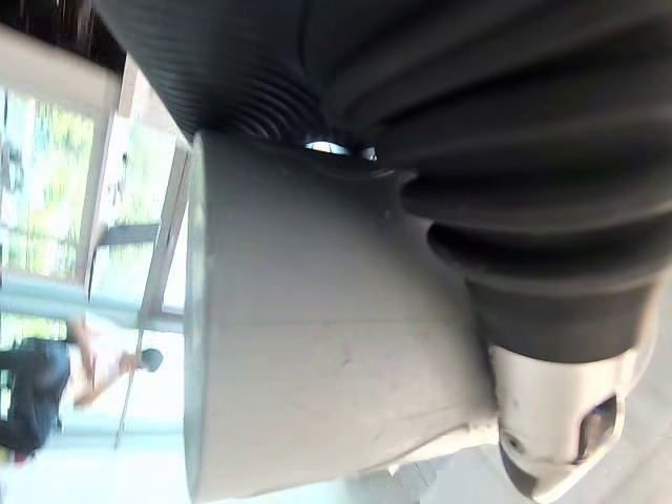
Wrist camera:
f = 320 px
Euclidean the point at x=202, y=197–the cup near x=315, y=345 = 1.5 in.
measured depth of the cup near x=315, y=345 = 2.4 in.
viewer distance to the point at x=202, y=197 = 2.6 in.
the point at x=395, y=204 depth estimate = 3.1 in.
